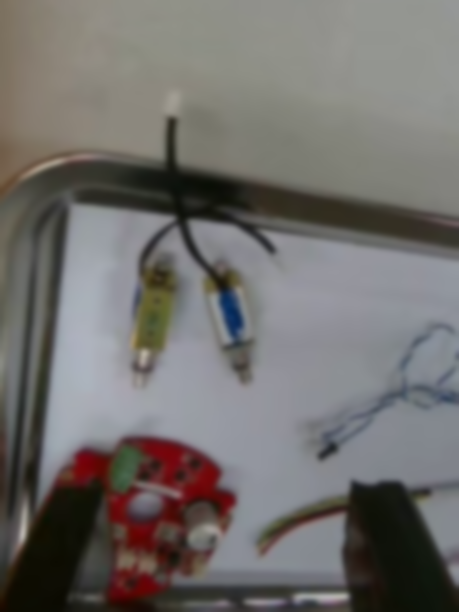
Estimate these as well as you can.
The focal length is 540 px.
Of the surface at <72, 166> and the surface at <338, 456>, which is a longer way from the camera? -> the surface at <338, 456>
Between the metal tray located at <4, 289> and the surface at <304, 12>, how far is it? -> 14.6 centimeters
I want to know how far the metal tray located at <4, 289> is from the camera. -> 18.5 centimeters
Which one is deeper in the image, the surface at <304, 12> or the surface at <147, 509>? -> the surface at <147, 509>
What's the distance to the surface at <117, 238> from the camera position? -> 21.0 centimeters
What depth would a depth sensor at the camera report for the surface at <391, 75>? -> 20.0 centimeters
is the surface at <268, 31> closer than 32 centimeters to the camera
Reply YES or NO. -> YES
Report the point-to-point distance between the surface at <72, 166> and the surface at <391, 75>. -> 12.7 centimeters
